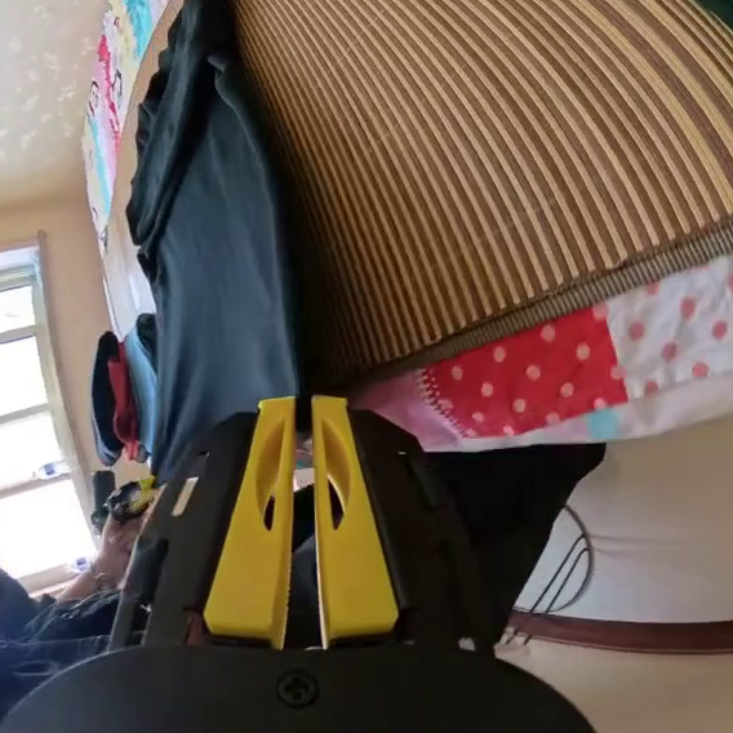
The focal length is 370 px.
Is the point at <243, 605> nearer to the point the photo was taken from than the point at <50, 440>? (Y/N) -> Y
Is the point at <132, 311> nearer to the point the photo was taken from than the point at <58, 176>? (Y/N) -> Y
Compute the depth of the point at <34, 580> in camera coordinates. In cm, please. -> 126
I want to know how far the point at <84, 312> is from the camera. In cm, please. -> 164
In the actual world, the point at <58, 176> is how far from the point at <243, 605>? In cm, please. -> 252
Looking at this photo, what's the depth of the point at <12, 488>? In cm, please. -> 134
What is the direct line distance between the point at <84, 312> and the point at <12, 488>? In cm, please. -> 114
